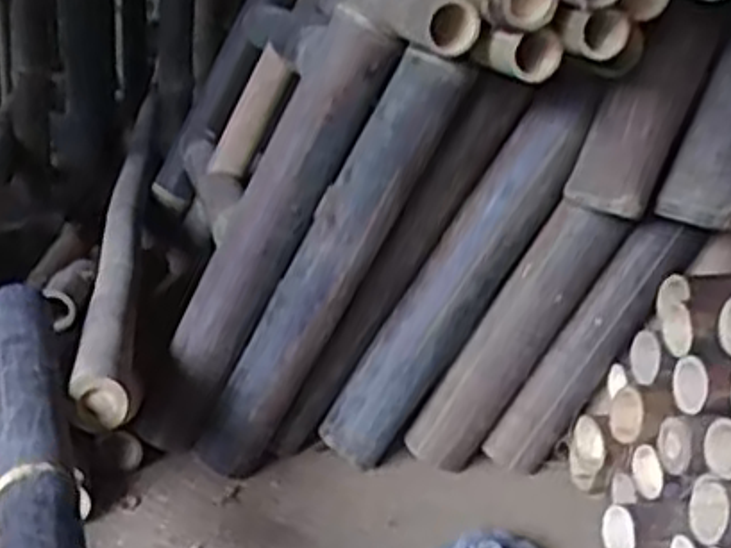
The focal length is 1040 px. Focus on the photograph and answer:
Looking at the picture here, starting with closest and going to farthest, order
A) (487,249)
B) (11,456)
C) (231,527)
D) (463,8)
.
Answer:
(11,456), (463,8), (231,527), (487,249)

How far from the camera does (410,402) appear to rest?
1.144 meters

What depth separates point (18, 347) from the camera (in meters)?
0.910

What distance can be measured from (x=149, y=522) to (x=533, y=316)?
1.468 feet

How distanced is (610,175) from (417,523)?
0.391 meters

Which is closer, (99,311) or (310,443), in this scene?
(99,311)

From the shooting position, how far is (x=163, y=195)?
161.8 cm

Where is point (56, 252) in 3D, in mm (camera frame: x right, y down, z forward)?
(-395, -29, 1301)

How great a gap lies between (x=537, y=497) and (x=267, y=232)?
0.421 metres

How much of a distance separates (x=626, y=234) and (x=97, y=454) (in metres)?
0.584

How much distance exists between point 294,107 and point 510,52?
0.818 ft

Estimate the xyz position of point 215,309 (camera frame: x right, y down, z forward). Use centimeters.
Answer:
(-15.7, 3.7, 107.5)

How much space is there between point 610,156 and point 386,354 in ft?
1.003

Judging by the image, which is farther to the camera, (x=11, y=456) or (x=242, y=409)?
(x=242, y=409)

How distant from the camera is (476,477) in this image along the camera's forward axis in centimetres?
114.9

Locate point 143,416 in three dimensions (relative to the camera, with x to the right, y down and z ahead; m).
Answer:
(-0.238, 0.153, 1.091)

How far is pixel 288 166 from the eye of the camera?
1.019 meters

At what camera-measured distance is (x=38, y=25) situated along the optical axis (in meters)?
1.799

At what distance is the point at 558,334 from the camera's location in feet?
3.670

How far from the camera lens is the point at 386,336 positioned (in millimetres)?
1132

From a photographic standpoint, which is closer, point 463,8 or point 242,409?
point 463,8

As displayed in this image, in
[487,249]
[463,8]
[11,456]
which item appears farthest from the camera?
[487,249]

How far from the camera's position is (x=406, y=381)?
113.8 cm
